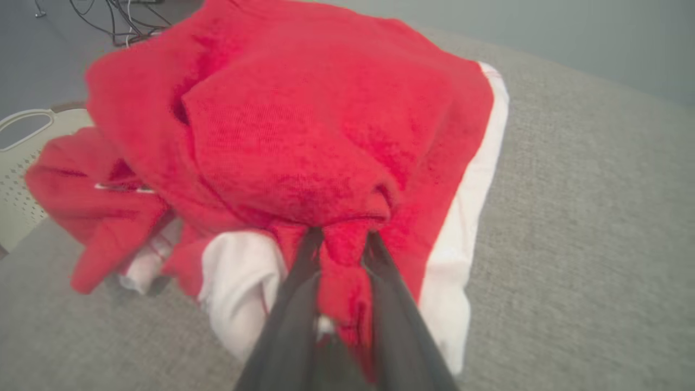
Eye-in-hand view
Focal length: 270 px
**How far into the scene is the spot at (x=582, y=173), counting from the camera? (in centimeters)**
approx. 12.7 centimeters

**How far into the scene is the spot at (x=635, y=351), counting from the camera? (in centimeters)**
approx. 8.7 centimeters

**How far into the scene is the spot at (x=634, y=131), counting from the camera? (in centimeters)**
approx. 14.8 centimeters

